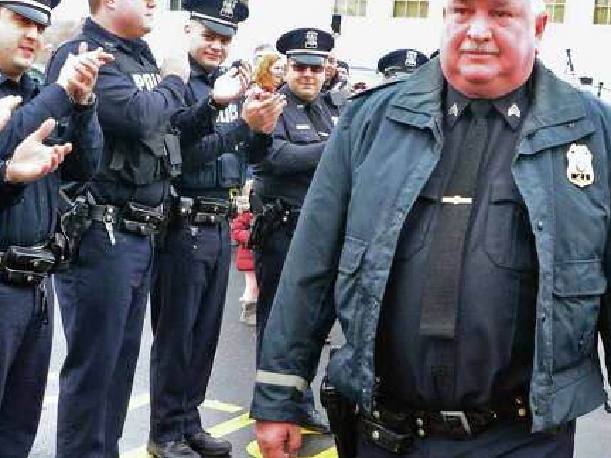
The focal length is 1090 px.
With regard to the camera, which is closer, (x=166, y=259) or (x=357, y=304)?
(x=357, y=304)

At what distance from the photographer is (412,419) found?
288 centimetres

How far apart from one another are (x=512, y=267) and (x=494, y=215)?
147 mm

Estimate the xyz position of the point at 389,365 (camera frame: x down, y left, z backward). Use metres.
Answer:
(0.37, -0.23, -2.92)

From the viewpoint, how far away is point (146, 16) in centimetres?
500

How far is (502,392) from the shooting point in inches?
111

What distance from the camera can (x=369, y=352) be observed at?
2.86 metres

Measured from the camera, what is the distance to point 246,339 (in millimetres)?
9001

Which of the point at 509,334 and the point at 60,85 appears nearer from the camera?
the point at 509,334

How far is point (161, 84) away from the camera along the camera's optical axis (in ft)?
17.2

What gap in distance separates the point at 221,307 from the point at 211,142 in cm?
94

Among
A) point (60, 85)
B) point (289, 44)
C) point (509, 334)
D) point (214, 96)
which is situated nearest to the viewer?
point (509, 334)

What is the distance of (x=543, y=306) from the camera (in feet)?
9.00

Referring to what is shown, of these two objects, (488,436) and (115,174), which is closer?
(488,436)

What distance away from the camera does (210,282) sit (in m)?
5.79

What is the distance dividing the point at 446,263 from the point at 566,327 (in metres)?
0.35

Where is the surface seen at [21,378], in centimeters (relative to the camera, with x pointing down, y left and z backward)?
(60, 114, -441)

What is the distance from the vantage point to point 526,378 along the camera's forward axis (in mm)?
2835

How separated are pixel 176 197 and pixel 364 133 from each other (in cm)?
254

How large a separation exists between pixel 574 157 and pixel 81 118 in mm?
2187

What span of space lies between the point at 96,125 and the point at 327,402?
6.14 ft

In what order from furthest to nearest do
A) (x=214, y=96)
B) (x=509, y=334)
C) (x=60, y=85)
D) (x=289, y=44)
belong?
(x=289, y=44) > (x=214, y=96) > (x=60, y=85) > (x=509, y=334)

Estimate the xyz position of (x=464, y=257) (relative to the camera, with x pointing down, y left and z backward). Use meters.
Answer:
(0.08, -0.42, -2.83)
